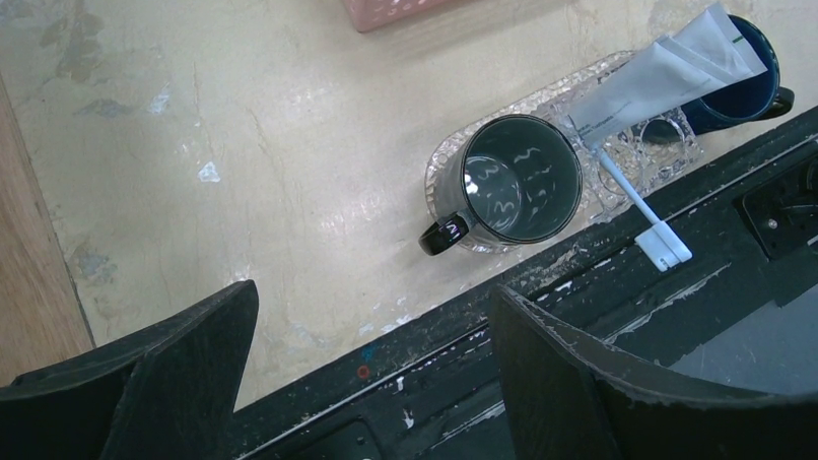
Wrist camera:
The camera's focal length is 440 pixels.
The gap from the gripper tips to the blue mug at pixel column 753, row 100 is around 39.4cm.
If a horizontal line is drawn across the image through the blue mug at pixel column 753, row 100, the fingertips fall below it.
